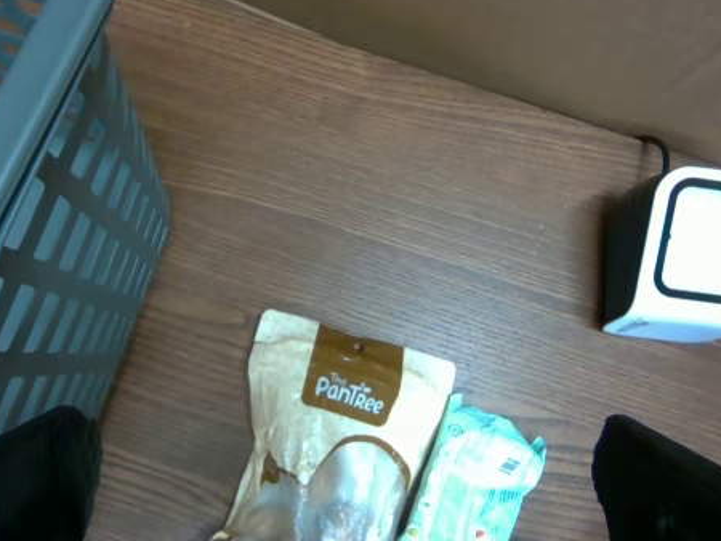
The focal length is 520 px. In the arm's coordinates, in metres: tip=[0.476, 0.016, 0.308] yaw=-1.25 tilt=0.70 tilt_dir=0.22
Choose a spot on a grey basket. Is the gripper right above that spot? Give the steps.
Grey basket: at (0, 213)
Spot straight below the gripper: (306, 397)
Offset right in the image ≈ -0.094 m
Offset up in the image ≈ 0.057 m
Image right, in the arm's axes = (cos(yaw), sin(yaw)) = (cos(-1.25), sin(-1.25)) = (0.315, -0.949)
Image up, in the arm's axes = (-sin(yaw), cos(yaw)) = (0.949, 0.315)
Move = offset right × image right + offset up × image up = -0.094 × (0.315, -0.949) + 0.057 × (0.949, 0.315) = (0.024, 0.107) m
New position = tip + move = (0.476, 0.016) + (0.024, 0.107) = (0.500, 0.123) m
Distance to move = √(0.024² + 0.107²) = 0.110 m
Lined up (within 0.02 m)? 0.110 ≥ 0.02, so no
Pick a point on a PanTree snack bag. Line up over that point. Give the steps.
PanTree snack bag: at (350, 391)
Spot straight below the gripper: (306, 397)
Offset right in the image ≈ 0.031 m
Offset up in the image ≈ 0.004 m
Image right, in the arm's axes = (cos(yaw), sin(yaw)) = (cos(-1.25), sin(-1.25)) = (0.315, -0.949)
Image up, in the arm's axes = (-sin(yaw), cos(yaw)) = (0.949, 0.315)
Move = offset right × image right + offset up × image up = 0.031 × (0.315, -0.949) + 0.004 × (0.949, 0.315) = (0.014, -0.028) m
New position = tip + move = (0.476, 0.016) + (0.014, -0.028) = (0.490, -0.012) m
Distance to move = √(0.014² + (-0.028)²) = 0.031 m
Already lined up (within 0.02 m)? 0.031 ≥ 0.02, so no
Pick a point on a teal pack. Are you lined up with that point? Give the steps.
Teal pack: at (486, 466)
Spot straight below the gripper: (306, 397)
Offset right in the image ≈ 0.131 m
Offset up in the image ≈ -0.048 m
Image right, in the arm's axes = (cos(yaw), sin(yaw)) = (cos(-1.25), sin(-1.25)) = (0.315, -0.949)
Image up, in the arm's axes = (-sin(yaw), cos(yaw)) = (0.949, 0.315)
Move = offset right × image right + offset up × image up = 0.131 × (0.315, -0.949) + (-0.048) × (0.949, 0.315) = (-0.004, -0.139) m
New position = tip + move = (0.476, 0.016) + (-0.004, -0.139) = (0.472, -0.123) m
Distance to move = √((-0.004)² + (-0.139)²) = 0.139 m
Lined up (within 0.02 m)? 0.139 ≥ 0.02, so no
